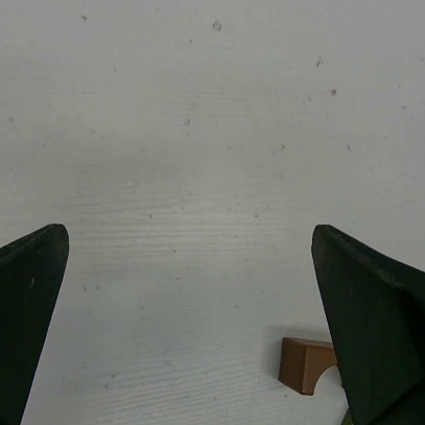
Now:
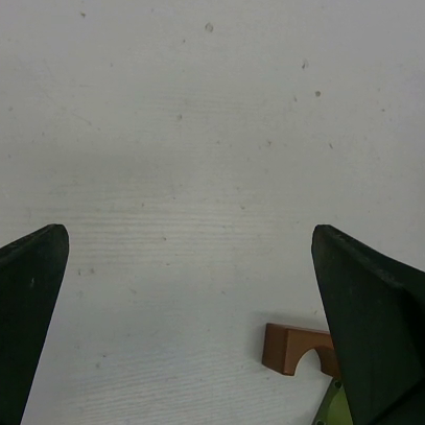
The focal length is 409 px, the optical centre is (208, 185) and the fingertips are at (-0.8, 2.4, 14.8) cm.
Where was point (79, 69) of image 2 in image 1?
[81, 75]
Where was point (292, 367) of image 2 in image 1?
[310, 386]
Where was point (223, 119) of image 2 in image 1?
[234, 123]
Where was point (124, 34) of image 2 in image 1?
[128, 37]
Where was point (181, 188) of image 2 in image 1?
[190, 197]
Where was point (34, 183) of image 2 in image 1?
[37, 196]
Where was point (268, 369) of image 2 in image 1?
[286, 386]
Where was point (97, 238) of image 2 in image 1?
[103, 253]
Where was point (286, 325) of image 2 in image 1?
[304, 339]
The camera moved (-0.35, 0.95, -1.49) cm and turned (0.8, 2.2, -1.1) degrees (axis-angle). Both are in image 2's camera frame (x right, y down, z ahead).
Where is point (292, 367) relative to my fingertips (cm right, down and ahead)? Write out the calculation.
In image 1: (310, 386)
Lens distortion: small
Corrected for the turn = (310, 386) rotated by (-0.8, -2.2, 1.1) degrees = (290, 393)
Parallax in y = 393 - 367 = 26 px
Pixels from centre = 393 - 185 = 208 px
Depth = (focal length × move down - pixels from centre × move ahead) / parallax = (409 × 0.95 - 208 × (-1.49)) / 26 = (388.55 - (-309.92)) / 26 = 698.47 / 26 = 26.9 cm
Right of the camera ≈ 5.6 cm
Down from the camera ≈ 12.1 cm
Offset = (right, down, depth) - fingertips = (5.6, 12.1, 26.9) - (-0.8, 2.4, 14.8) = (6.4, 9.7, 12.1) cm
Between the fingers? no
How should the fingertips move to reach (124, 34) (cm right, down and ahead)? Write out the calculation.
In image 1: (128, 37)
Lens distortion: small
Corrected for the turn = (128, 37) rotated by (-0.8, -2.2, 1.1) degrees = (115, 41)
Parallax in x = 115 - 124 = -9 px, too small to triangulate
Depth ≈ 30.3 cm
Right of the camera = (x - centre x) × depth / focal length = (124 - 208) × 30.3 / 409 = -6.2 cm
Down from the camera = (y - centre y) × depth / focal length = (34 - 185) × 30.3 / 409 = -11.2 cm
Offset = (right, down, depth) - fingertips = (-6.2, -11.2, 30.3) - (-0.8, 2.4, 14.8) = (-5.4, -13.6, 15.5) cm
Between the fingers? no
